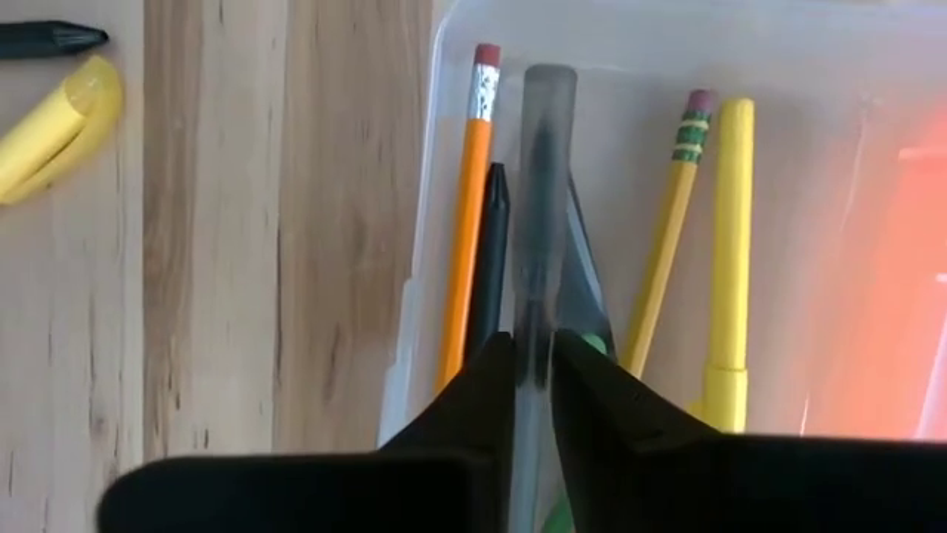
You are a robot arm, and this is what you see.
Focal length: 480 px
- With depth held fixed, what translation aligns the gripper with the black pen at [37, 39]?
- Adjust 141 mm to the left and 69 mm up.
- Along the gripper's forward direction, how far do the fingertips have left to the black pen at [37, 39]?
- I'd say 57 mm.
